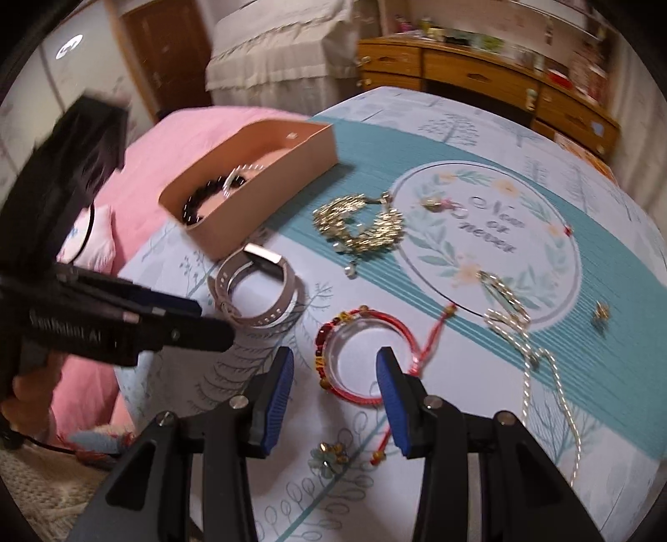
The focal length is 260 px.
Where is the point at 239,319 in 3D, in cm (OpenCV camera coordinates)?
(-6.8, 2.3, 17.2)

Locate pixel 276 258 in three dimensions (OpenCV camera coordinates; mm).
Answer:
(-41, -20, 175)

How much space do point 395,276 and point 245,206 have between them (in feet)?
0.458

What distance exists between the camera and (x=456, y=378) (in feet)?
0.452

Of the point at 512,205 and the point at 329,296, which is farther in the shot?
the point at 512,205

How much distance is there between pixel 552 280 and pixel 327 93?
4.495 ft

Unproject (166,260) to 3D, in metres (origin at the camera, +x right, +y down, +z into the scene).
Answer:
(-0.183, -0.030, 0.234)

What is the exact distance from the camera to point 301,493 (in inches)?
4.51

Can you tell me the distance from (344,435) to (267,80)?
178.5 centimetres

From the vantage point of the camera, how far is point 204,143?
70.4 centimetres

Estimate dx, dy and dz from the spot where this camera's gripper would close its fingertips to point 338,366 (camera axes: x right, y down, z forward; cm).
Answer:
(0.1, 1.3, 2.5)

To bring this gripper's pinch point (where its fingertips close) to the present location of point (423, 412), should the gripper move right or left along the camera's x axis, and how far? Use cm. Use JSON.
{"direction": "right", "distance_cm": 2.7}

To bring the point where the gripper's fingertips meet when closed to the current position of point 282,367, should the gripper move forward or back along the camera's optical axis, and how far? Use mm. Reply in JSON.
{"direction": "back", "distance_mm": 24}

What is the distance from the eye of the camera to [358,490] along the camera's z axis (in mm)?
112

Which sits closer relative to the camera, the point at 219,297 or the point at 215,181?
the point at 219,297

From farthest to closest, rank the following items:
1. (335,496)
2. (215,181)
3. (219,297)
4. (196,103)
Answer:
(196,103), (215,181), (219,297), (335,496)

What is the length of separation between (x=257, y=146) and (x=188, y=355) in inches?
10.96

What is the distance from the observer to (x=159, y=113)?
183.5 cm

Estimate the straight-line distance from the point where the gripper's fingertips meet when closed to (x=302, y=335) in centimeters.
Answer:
4.7

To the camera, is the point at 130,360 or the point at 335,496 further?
the point at 335,496

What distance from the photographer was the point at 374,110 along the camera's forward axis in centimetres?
34.6

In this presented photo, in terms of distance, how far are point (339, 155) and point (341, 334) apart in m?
0.221

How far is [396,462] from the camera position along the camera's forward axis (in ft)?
0.387

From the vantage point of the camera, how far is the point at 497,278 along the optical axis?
166 millimetres

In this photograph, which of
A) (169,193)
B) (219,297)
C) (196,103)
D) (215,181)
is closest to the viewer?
(219,297)

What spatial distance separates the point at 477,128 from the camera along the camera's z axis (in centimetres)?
29.1

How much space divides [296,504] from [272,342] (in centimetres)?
11.1
